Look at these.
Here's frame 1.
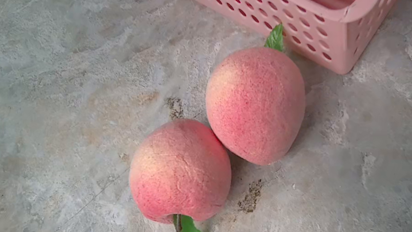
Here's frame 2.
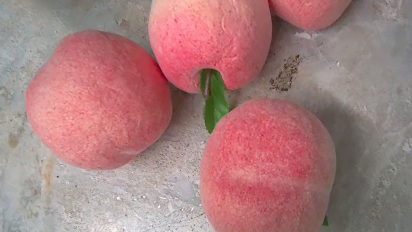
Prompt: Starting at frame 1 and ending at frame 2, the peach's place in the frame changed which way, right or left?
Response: left

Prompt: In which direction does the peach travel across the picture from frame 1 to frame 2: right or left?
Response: left

